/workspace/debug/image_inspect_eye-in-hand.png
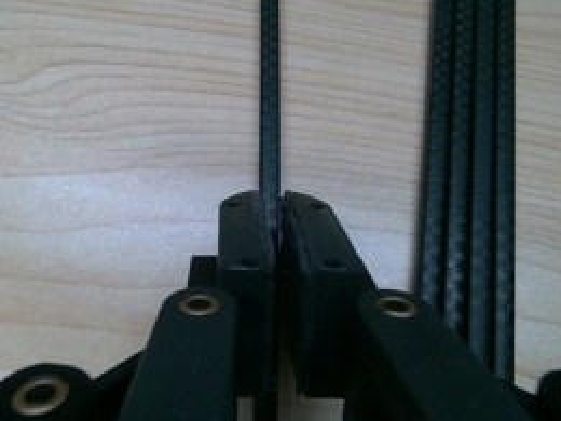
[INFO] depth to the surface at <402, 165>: 5.1 inches.
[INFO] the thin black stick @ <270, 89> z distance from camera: 5.3 inches.
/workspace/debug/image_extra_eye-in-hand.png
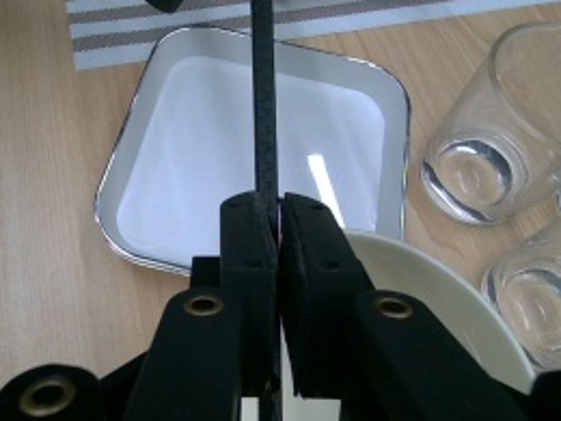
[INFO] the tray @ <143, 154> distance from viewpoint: 9.9 inches.
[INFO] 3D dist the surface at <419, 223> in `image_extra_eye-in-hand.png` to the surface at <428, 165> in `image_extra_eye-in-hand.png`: 1.3 inches.
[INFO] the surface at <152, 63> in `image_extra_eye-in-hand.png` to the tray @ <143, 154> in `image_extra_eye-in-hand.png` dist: 2.1 inches.
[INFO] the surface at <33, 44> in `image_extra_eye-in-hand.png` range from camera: 10.9 inches.
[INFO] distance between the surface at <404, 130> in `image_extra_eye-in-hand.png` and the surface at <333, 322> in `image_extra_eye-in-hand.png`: 8.2 inches.
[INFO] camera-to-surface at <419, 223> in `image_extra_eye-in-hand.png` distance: 10.7 inches.
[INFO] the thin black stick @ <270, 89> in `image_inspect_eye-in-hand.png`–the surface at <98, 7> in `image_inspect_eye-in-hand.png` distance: 2.6 inches.
